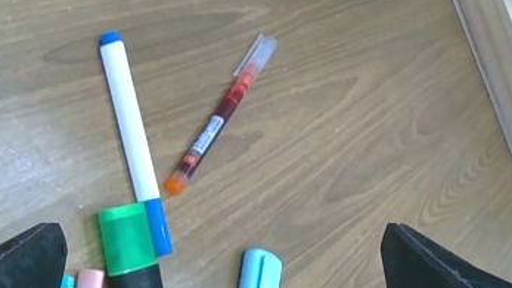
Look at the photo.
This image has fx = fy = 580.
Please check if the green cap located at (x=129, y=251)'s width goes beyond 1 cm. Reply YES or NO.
YES

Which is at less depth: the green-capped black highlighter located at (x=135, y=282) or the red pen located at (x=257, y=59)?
green-capped black highlighter

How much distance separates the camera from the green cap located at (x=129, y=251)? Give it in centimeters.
28.4

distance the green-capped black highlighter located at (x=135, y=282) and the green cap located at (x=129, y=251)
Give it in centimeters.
1.5

